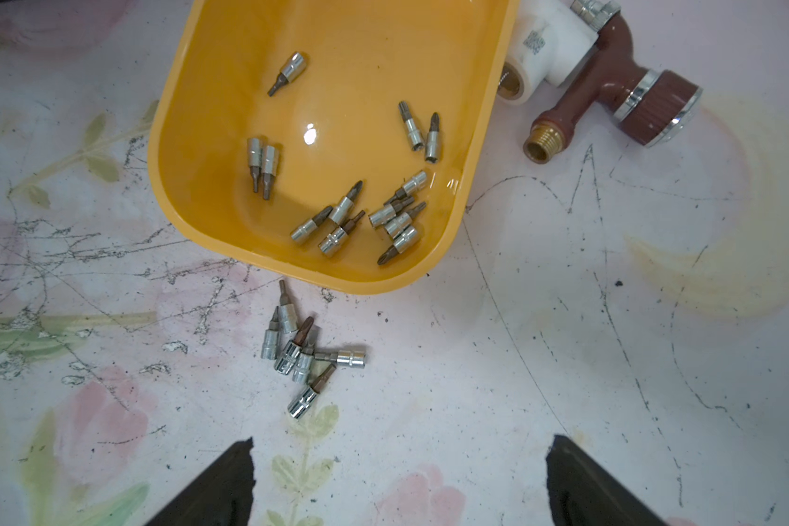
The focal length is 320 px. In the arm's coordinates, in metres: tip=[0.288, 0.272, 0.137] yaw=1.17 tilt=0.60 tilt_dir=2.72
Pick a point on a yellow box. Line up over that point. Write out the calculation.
Yellow box: at (421, 51)
Spot straight below the gripper: (395, 380)
Gap right in the picture ~ 0.016 m
Gap up in the picture ~ 0.218 m
Picture right, in the arm's axes = (cos(yaw), sin(yaw)) = (cos(1.17), sin(1.17)) = (0.390, 0.921)
Picture up, in the arm's axes = (-sin(yaw), cos(yaw)) = (-0.921, 0.390)
Move = gap right * picture right + gap up * picture up = 0.016 * (0.390, 0.921) + 0.218 * (-0.921, 0.390) = (-0.195, 0.100) m
Goal = tip + move = (0.288, 0.272) + (-0.195, 0.100) = (0.093, 0.372) m
Length of the move = sqrt((-0.195)**2 + 0.100**2) = 0.219 m
Lined up to begin with (within 0.02 m)? 0.219 >= 0.02, so no
